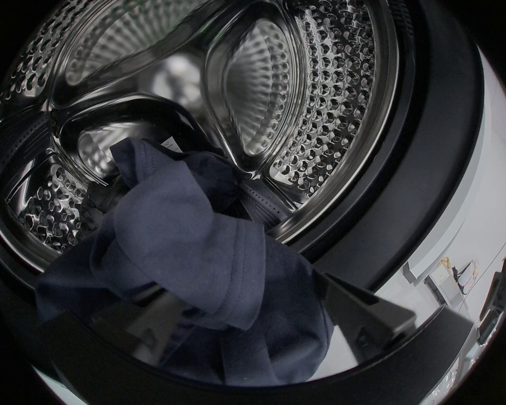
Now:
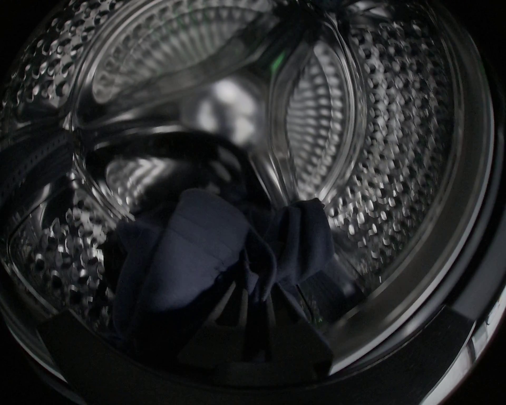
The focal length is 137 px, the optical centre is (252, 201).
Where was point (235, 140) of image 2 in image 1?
[184, 103]
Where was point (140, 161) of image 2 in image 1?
[106, 130]
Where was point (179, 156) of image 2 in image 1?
[138, 121]
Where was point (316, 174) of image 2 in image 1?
[262, 131]
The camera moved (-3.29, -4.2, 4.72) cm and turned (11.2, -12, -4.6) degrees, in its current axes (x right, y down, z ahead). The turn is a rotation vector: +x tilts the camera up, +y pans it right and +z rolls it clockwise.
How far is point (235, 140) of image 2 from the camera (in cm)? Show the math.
Same point in image 1: (184, 103)
Lens distortion: too large to triangulate
Depth ≈ 16.3 cm
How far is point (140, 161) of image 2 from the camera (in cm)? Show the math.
Same point in image 1: (106, 130)
Lens distortion: too large to triangulate
Depth ≈ 15.2 cm
